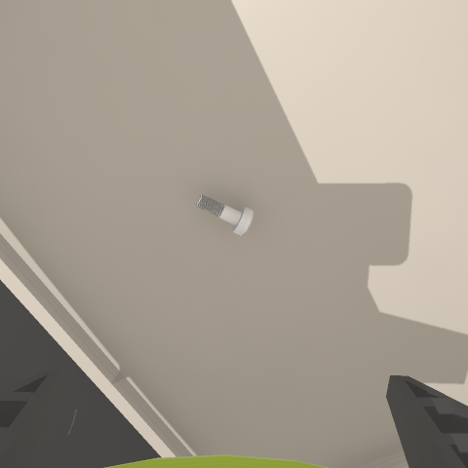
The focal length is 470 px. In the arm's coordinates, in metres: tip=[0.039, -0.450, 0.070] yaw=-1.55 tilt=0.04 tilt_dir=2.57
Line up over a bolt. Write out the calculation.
Bolt: pixel (228, 214)
Going straight down, the gripper lands at: (232, 220)
Error right in the image: about -0.001 m
Error up in the image: about 0.007 m
Image right, in the arm's axes = (cos(yaw), sin(yaw)) = (cos(-1.55), sin(-1.55)) = (0.021, -1.000)
Image up, in the arm's axes = (-sin(yaw), cos(yaw)) = (1.000, 0.021)
Move = error right * image right + error up * image up = -0.001 * (0.021, -1.000) + 0.007 * (1.000, 0.021) = (0.007, 0.001) m
Target = tip + move = (0.039, -0.450) + (0.007, 0.001) = (0.046, -0.449) m
Length of the move = sqrt(0.007^2 + 0.001^2) = 0.007 m
Lined up to begin with (within 0.02 m)? 0.007 < 0.02, so yes
